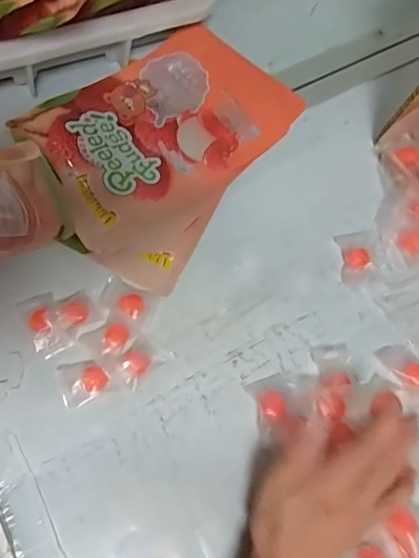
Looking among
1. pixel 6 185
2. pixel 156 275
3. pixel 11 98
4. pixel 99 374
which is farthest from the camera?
pixel 11 98

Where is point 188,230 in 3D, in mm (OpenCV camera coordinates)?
(-24, -46, 429)

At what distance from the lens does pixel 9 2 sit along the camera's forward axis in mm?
327

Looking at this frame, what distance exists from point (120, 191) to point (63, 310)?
0.400 ft

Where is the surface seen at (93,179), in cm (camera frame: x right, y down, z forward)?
(-10.9, -9.2, 40.8)

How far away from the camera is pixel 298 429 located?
1.196 feet

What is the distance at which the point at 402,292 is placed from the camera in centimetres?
46.0

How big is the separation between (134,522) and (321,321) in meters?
0.234

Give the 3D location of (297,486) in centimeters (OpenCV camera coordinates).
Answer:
(5.7, 14.4, 33.4)

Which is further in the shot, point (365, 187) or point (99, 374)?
point (365, 187)

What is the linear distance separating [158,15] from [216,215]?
0.201 metres

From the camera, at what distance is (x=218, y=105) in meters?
0.472

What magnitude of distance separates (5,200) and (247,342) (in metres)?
0.237

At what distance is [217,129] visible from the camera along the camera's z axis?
46.4cm

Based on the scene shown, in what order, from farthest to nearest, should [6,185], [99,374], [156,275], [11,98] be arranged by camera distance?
[11,98] → [156,275] → [99,374] → [6,185]

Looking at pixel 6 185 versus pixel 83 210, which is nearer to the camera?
pixel 6 185

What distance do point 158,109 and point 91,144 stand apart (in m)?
0.086

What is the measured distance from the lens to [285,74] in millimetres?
518

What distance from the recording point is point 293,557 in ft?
1.069

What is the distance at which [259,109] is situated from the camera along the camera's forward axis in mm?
469

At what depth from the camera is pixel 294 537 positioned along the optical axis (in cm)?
32.6

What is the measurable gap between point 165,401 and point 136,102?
297 mm
